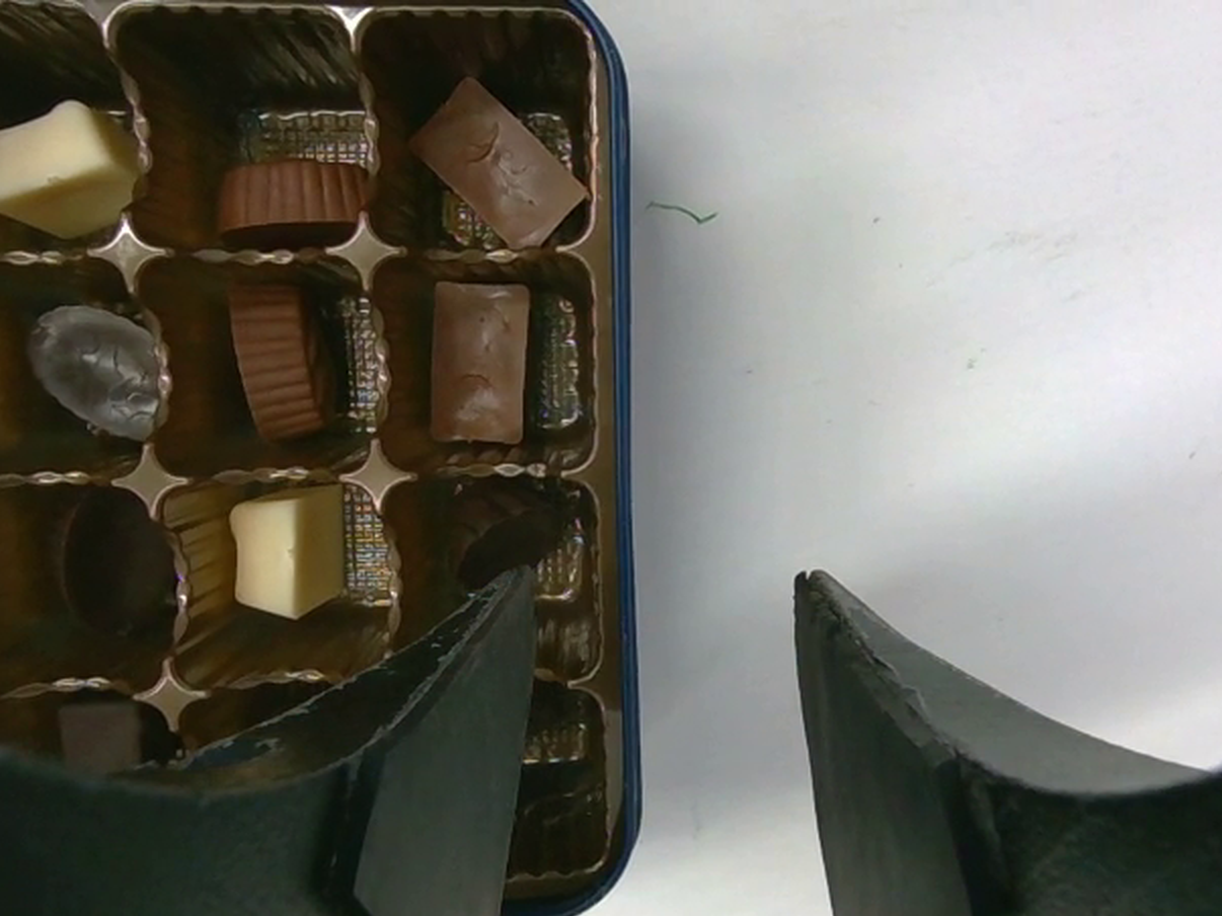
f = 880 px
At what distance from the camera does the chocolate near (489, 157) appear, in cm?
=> 19.2cm.
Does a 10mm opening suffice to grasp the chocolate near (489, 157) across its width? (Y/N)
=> N.
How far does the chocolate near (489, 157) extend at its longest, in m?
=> 0.035m.
